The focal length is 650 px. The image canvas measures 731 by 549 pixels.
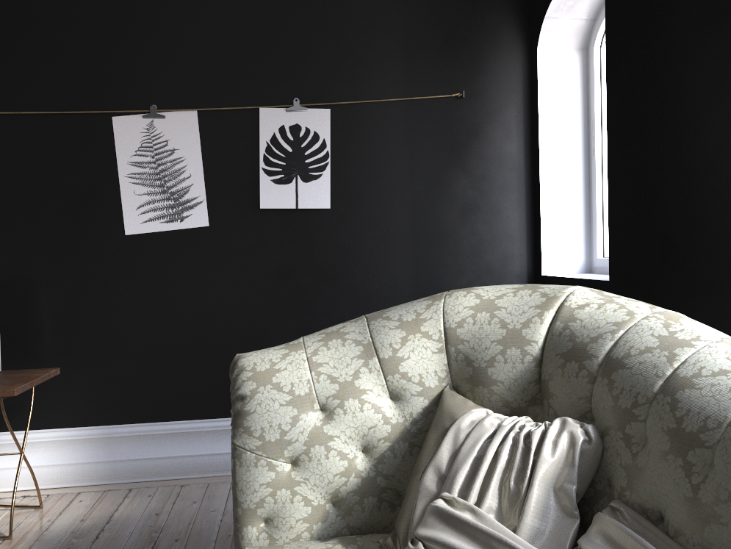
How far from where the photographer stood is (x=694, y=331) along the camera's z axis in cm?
156

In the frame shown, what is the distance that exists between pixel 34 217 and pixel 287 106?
5.05ft

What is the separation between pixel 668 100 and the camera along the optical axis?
2506 mm

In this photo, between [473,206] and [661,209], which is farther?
[473,206]

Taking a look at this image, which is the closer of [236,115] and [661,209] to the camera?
[661,209]

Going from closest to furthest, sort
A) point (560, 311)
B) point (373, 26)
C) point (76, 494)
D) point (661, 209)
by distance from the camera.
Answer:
point (560, 311)
point (661, 209)
point (76, 494)
point (373, 26)

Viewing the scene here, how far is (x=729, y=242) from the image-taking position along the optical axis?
2.18 metres

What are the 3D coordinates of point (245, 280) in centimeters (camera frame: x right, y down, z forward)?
(-69, 3, 375)

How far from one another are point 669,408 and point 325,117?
9.16 feet

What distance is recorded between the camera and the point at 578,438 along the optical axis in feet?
5.01

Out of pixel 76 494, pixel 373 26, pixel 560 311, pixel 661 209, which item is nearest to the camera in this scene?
pixel 560 311

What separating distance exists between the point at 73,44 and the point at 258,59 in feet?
3.30

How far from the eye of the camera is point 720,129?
221cm

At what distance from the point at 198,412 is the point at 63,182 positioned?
58.8 inches

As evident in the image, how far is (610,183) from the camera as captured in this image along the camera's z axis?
117 inches

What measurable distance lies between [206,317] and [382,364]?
6.55 ft

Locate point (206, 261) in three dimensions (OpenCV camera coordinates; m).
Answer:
(-0.91, -0.08, 3.72)

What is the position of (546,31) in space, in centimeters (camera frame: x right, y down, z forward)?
(103, -138, 375)

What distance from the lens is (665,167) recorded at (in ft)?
8.33

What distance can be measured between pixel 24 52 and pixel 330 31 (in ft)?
5.50

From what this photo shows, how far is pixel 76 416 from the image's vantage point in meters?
3.67

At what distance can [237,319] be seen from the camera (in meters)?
3.75

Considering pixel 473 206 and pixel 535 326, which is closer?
pixel 535 326
